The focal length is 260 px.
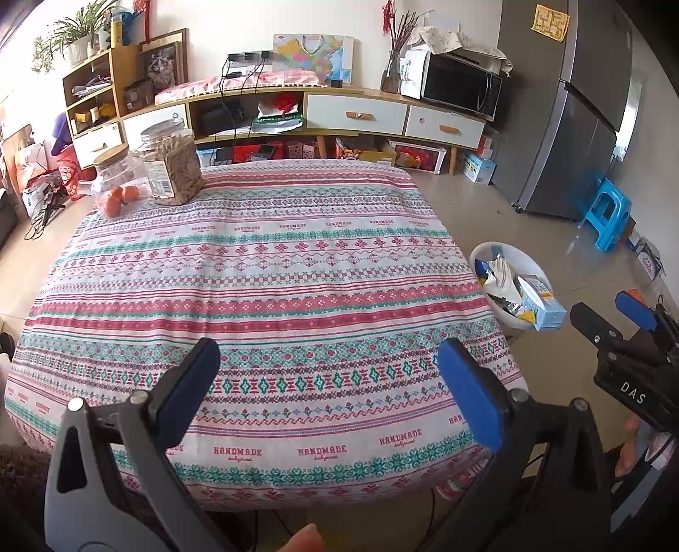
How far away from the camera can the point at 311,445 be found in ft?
0.605

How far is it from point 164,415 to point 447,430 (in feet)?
0.778

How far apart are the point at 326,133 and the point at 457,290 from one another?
103.5cm

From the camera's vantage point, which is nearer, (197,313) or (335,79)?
(197,313)

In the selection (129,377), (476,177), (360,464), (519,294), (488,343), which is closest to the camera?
(360,464)

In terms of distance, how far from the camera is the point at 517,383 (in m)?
0.227

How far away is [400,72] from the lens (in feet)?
3.520

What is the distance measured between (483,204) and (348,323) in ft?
4.122

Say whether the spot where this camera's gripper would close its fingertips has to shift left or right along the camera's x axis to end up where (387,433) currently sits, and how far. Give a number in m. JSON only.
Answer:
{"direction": "right", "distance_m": 0.054}

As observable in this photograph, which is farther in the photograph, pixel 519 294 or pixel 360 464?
pixel 519 294

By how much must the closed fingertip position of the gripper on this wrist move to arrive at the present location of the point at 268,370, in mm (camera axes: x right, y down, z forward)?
(-58, 65, 106)

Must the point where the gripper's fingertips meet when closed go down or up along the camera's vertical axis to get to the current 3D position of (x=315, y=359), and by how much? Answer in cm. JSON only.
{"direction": "down", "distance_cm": 5.7}

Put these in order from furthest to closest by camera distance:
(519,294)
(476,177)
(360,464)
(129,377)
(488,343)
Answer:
(476,177)
(519,294)
(488,343)
(129,377)
(360,464)

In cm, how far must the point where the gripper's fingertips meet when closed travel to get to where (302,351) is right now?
13.6

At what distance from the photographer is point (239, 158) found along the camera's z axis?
1104mm

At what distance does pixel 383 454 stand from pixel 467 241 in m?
0.943

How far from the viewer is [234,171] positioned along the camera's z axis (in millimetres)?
502

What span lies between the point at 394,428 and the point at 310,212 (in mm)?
336

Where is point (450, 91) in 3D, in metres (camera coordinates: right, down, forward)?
(0.584, -0.838, 0.937)

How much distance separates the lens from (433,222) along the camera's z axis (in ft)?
1.450

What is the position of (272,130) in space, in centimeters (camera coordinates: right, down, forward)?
(-24.8, -60.8, 102.9)

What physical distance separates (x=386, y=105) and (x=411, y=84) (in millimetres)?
200

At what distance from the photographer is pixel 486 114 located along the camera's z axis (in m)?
1.022

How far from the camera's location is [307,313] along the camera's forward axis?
289mm

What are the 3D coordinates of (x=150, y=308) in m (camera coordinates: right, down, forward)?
(-0.218, 0.051, 0.264)

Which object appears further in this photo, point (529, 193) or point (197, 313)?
point (529, 193)

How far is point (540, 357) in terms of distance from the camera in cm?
57.9
